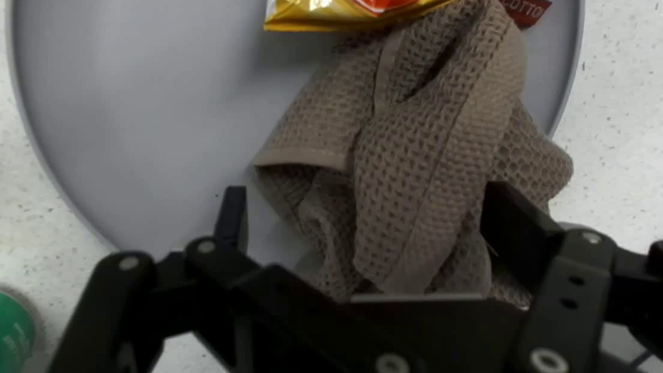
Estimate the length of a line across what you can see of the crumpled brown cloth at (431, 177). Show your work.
Real size: about 12.5 cm
Edges: (300, 233), (540, 132)
Apparent size = sqrt((540 - 300)^2 + (233 - 132)^2) = 260 px
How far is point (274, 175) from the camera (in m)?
0.224
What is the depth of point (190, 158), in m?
0.220
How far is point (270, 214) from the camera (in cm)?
23.9
